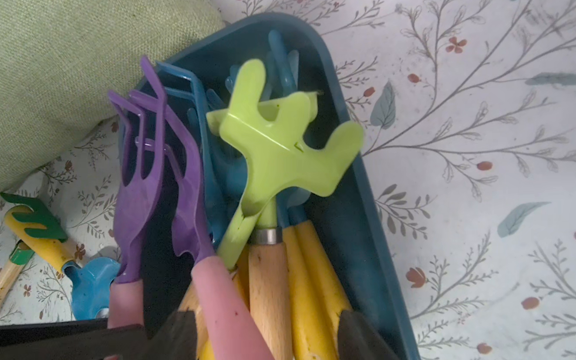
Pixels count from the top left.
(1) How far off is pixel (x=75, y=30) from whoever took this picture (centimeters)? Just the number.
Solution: 18.9
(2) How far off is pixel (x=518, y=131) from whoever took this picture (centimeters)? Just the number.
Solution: 19.4
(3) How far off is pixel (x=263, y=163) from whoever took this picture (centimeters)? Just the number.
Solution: 15.0
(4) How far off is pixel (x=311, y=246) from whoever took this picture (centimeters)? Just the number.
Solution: 20.2
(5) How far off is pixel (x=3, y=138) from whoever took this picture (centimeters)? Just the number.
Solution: 22.4
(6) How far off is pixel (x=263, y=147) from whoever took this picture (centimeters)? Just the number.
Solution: 14.7
